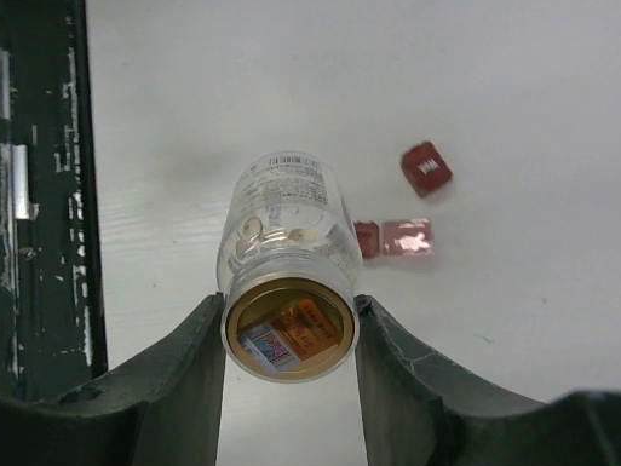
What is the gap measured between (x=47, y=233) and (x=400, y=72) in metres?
0.34

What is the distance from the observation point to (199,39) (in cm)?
44.3

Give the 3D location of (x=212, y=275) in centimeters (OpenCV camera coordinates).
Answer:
(-8.2, 3.6, 39.3)

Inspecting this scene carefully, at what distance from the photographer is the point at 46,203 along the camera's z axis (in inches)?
15.99

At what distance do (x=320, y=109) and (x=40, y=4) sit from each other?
11.33 inches

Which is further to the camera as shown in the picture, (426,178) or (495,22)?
(495,22)

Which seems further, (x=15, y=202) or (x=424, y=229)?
(x=15, y=202)

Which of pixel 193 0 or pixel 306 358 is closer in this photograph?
pixel 306 358

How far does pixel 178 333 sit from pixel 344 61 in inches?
15.00

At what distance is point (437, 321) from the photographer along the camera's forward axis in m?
0.38

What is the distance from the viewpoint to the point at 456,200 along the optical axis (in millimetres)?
406

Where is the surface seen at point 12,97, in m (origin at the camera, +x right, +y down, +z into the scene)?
(-0.273, -0.124, 0.427)

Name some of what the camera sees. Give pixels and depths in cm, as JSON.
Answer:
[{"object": "vial", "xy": [281, 195], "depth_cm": 16.0}]

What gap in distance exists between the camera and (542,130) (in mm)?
420

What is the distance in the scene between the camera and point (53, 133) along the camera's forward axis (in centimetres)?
42.1

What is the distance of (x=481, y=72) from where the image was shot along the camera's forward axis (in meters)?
0.43

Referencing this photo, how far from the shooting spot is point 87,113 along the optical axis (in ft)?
1.40

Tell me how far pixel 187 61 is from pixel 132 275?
0.20 meters
